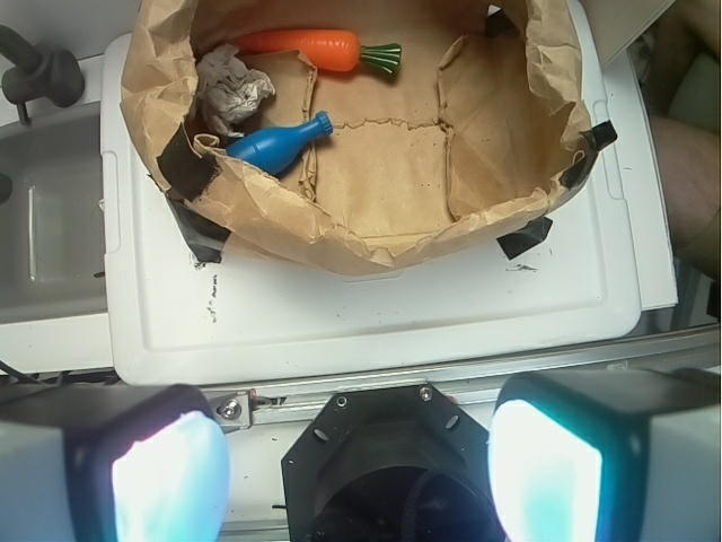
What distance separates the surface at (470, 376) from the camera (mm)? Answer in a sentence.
The surface at (470, 376) sits 277 millimeters from the camera.
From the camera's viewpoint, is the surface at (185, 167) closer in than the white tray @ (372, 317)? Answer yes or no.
yes
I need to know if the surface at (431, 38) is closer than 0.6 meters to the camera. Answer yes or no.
yes
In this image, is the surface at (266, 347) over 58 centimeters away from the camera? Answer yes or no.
no
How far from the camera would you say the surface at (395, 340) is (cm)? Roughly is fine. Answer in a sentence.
The surface at (395, 340) appears at a camera distance of 28 centimeters.
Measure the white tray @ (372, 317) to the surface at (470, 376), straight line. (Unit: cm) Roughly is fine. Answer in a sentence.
The distance separating the white tray @ (372, 317) and the surface at (470, 376) is roughly 9 centimeters.
